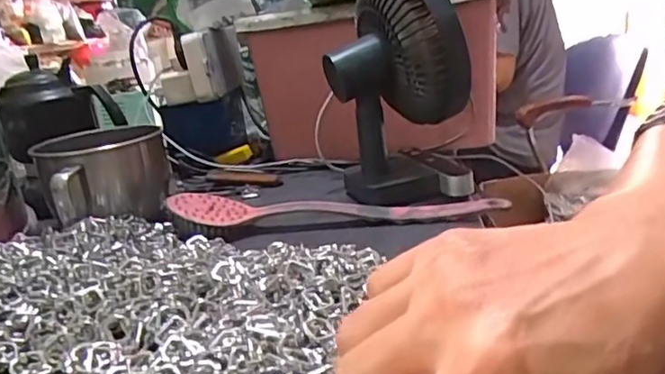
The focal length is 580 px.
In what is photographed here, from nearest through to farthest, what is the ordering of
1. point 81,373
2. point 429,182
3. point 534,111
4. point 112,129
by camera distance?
point 81,373, point 429,182, point 112,129, point 534,111

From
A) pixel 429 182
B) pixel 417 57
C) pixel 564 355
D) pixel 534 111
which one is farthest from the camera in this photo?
pixel 534 111

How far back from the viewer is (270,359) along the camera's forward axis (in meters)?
0.308

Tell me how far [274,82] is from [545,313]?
62.8cm

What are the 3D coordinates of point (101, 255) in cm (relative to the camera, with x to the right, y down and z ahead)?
(-19.9, 5.9, 49.8)

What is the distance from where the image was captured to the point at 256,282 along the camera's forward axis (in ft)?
1.285

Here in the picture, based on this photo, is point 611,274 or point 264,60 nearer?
point 611,274

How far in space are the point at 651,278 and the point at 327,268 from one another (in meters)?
0.235

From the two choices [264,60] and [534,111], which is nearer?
[264,60]

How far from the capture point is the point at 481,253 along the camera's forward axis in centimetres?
20.9

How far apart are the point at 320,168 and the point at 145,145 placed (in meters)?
0.232

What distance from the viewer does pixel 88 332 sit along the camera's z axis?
0.394 m

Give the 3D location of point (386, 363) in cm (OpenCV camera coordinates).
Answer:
(1.8, 6.0, 19.9)

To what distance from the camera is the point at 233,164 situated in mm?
776

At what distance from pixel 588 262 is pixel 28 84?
69.4 cm

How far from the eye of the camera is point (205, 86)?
75.1cm

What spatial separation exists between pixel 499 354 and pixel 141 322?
0.278 meters

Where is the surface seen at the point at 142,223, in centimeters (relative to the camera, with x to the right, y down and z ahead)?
(-18.9, 3.7, 57.7)

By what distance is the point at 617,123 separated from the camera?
1.481 metres

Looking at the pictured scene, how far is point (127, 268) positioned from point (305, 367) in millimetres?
212

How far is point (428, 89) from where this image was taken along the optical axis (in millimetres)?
538

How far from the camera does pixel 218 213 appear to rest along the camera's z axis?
0.562 metres

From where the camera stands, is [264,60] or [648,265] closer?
[648,265]
